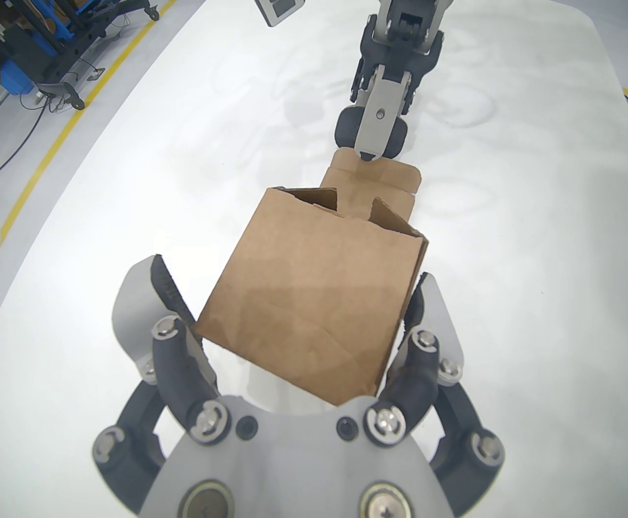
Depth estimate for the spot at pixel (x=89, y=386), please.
17.8 centimeters.
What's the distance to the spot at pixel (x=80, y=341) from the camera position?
19.2 centimeters.
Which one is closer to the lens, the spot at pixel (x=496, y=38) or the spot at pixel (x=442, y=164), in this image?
The spot at pixel (x=442, y=164).
